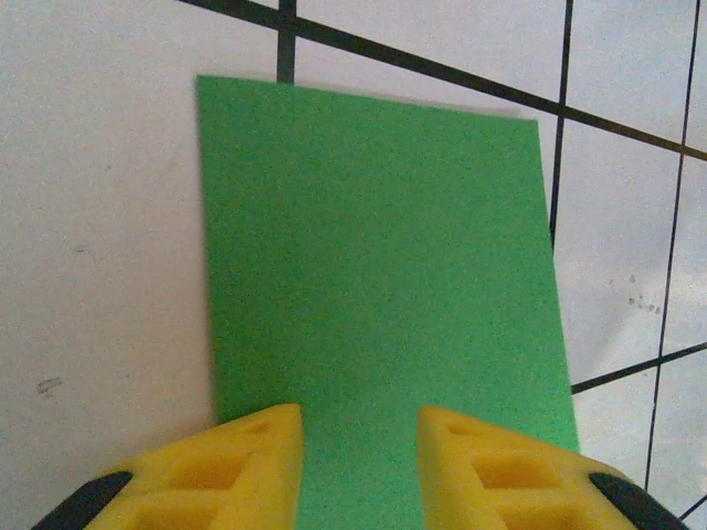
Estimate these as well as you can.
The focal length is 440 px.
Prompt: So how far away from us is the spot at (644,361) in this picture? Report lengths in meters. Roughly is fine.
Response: 0.20

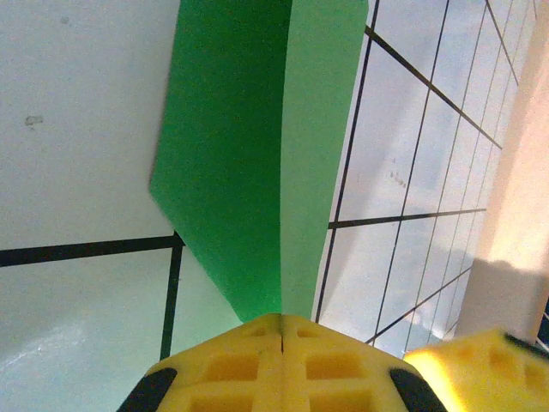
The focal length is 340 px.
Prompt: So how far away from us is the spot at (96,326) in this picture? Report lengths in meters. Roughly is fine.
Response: 0.10

